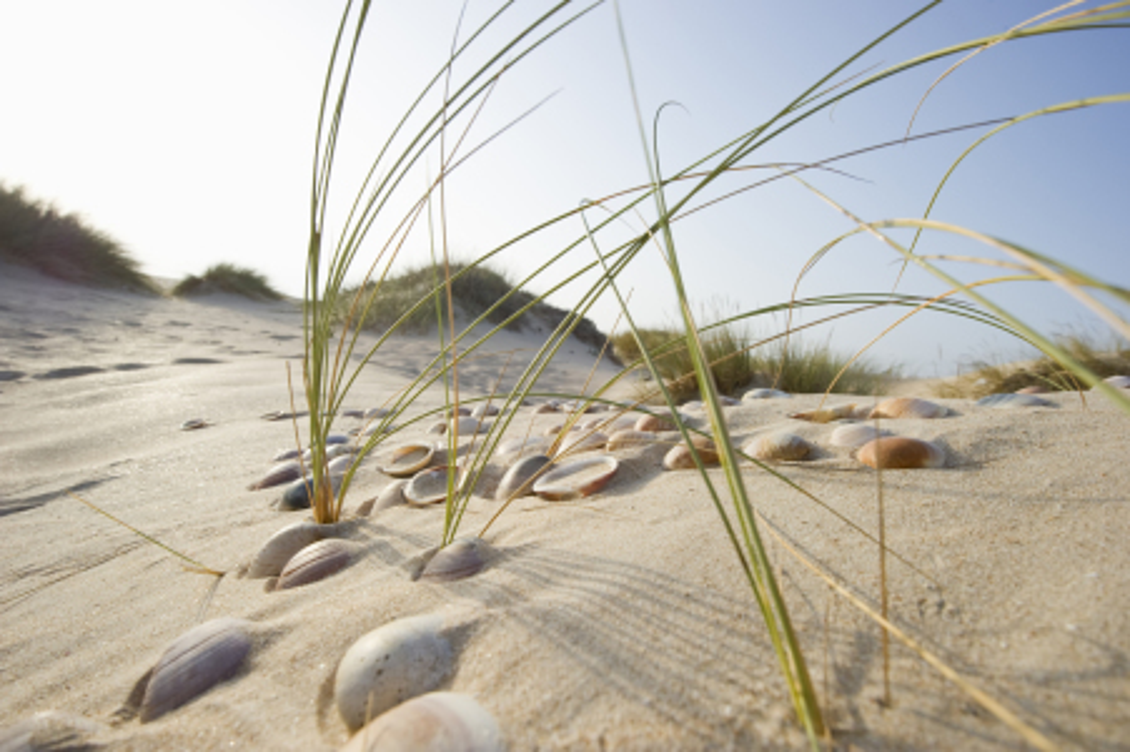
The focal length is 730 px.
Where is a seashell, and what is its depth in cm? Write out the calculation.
Position in the image: (389, 668)
Edge pixels: (339, 705), (442, 625)
Size in pixels = sqrt((442 - 339)**2 + (705 - 625)**2) = 130 px
Actual size ~ 4.8 cm
Distance from the camera = focal length * actual size / size in pixels = 730 * 4.8 / 130 = 27.0 cm
